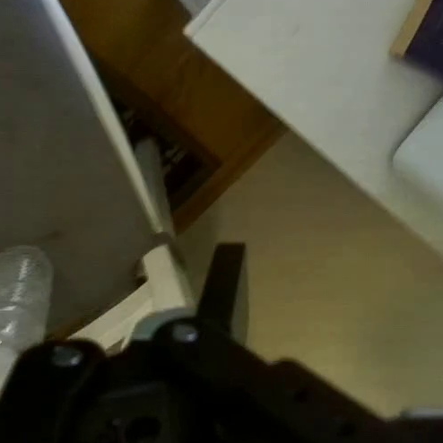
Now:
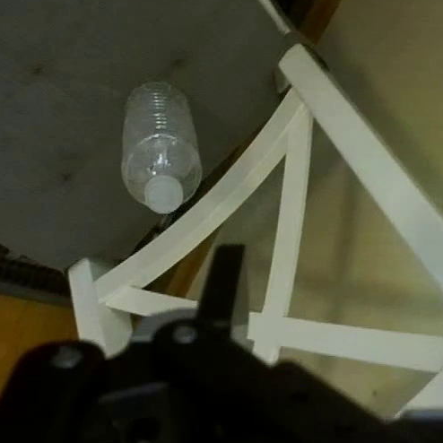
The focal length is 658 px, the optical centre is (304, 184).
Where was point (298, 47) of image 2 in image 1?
[163, 247]
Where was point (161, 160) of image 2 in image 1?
[9, 329]
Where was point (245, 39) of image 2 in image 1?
[119, 230]
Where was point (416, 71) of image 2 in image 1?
[265, 279]
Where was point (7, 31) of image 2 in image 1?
out of view
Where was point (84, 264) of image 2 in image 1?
out of view
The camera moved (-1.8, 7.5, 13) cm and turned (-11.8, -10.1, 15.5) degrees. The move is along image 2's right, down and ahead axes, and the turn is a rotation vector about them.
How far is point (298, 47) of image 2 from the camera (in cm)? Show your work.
Match in image 1: (163, 247)
Lens distortion: small
With the camera's turn undone = (163, 247) rotated by (11.8, 10.1, -15.5) degrees = (284, 132)
Shift in y = 132 - 47 = 85 px
Pixels from centre = 132 - 184 = -52 px
Depth = (focal length * move down - pixels from centre * move ahead) / shift = (658 * 7.5 - (-52) * 13) / 85 = (4935 - (-676)) / 85 = 5611 / 85 = 66.0 cm
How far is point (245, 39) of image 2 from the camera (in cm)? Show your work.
Match in image 1: (119, 230)
Lens distortion: small
With the camera's turn undone = (119, 230) rotated by (11.8, 10.1, -15.5) degrees = (239, 127)
Shift in y = 127 - 39 = 88 px
Pixels from centre = 127 - 184 = -57 px
Depth = (focal length * move down - pixels from centre * move ahead) / shift = (658 * 7.5 - (-57) * 13) / 88 = (4935 - (-741)) / 88 = 5676 / 88 = 64.5 cm
